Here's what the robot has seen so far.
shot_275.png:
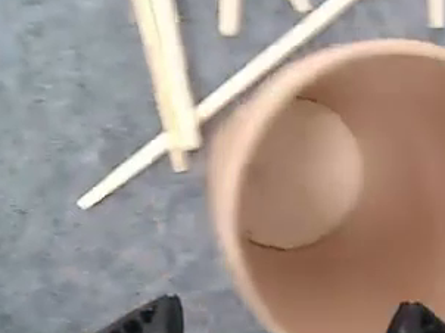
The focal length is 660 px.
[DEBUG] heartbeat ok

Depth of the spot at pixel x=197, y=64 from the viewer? 23 cm
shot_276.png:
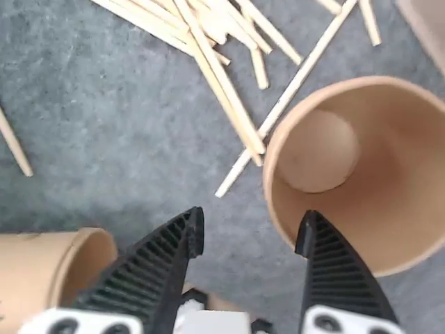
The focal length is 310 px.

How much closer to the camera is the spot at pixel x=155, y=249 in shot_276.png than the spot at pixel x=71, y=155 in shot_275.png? 12 cm
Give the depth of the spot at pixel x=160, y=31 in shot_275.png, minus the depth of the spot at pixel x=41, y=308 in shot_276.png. 7 cm
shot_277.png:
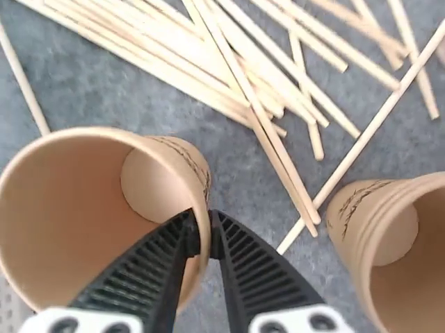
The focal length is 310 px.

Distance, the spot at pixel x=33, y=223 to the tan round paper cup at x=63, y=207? 2 cm
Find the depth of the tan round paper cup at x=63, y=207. 16 cm
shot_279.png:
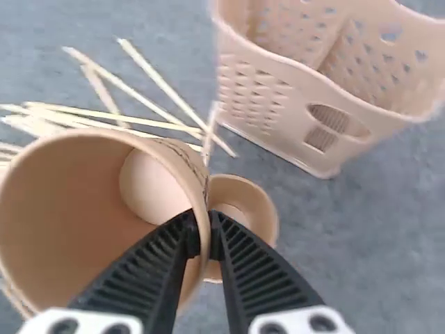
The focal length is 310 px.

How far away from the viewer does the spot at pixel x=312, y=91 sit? 19 cm
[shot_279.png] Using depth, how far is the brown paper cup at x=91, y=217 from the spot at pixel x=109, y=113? 19 cm
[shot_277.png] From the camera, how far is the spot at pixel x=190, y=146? 19 cm
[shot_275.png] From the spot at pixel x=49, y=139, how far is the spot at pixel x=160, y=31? 5 cm
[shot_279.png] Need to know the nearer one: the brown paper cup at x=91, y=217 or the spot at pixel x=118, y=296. The spot at pixel x=118, y=296
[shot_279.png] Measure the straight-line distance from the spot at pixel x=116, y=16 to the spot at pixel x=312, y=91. 29 cm
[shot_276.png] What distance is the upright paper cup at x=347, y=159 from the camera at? 20 cm
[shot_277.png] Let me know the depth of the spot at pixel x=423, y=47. 20 cm
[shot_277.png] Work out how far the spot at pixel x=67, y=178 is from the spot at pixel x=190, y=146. 7 cm
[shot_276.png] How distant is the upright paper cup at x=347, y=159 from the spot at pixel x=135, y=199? 14 cm
